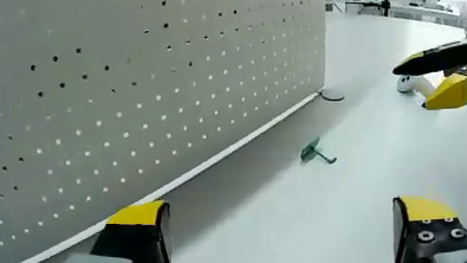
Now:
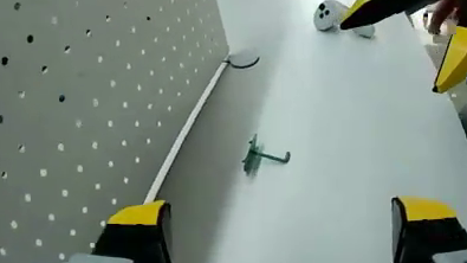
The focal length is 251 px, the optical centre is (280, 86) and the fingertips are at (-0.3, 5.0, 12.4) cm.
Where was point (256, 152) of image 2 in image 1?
[314, 149]
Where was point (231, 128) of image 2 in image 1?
[303, 132]
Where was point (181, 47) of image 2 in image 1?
[281, 71]
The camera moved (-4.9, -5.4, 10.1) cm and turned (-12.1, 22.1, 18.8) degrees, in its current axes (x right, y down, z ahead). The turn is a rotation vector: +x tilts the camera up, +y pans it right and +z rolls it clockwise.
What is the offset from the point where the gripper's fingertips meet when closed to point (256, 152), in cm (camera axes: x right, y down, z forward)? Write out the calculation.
Same point in image 1: (314, 149)
Lens distortion: small
Without the rotation = (314, 149) rotated by (12.1, -22.1, -18.8) degrees = (227, 97)
Disparity in y = 97 − 152 = -55 px
Pixels from centre = 97 − 86 = 11 px
Depth = (focal length × move down − pixels from centre × move ahead) ÷ disparity = (251 × (-5.4) − 11 × 10.1) ÷ (-55) = (-1355.4 − 111.1) ÷ (-55) = -1466.5 ÷ (-55) = 26.7 cm
Right of the camera = (x − centre x) × depth ÷ focal length = (256 − 280) × 26.7 ÷ 251 = -2.6 cm
Down from the camera = (y − centre y) × depth ÷ focal length = (152 − 86) × 26.7 ÷ 251 = 7.0 cm
Offset = (right, down, depth) − fingertips = (-2.6, 7.0, 26.7) − (-0.3, 5.0, 12.4) = (-2.3, 2.0, 14.3) cm
Between the fingers? no
